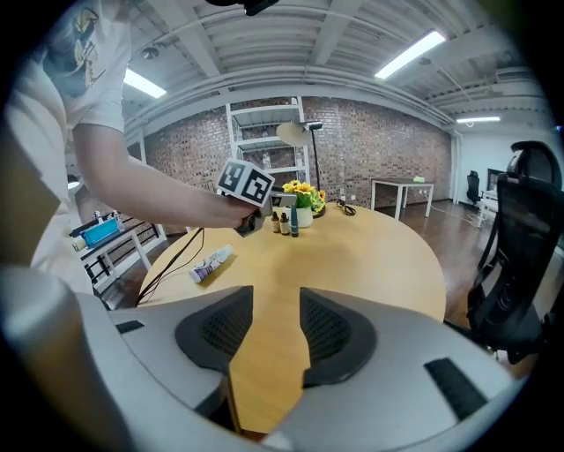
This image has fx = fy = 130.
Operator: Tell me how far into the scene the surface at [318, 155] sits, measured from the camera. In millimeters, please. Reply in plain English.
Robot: The surface at [318, 155] has a depth from the camera of 2272mm.
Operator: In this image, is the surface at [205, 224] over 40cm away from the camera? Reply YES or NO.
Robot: NO.
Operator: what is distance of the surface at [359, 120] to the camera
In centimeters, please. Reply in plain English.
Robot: The surface at [359, 120] is at a depth of 203.3cm.
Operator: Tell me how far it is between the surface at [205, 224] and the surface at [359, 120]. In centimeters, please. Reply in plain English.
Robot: Going straight from the surface at [205, 224] to the surface at [359, 120] covers 320.9cm.
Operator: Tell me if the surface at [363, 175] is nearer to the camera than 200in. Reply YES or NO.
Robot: YES.
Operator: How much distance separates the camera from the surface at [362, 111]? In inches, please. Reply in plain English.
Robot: In this image, the depth of the surface at [362, 111] is roughly 77.4in.
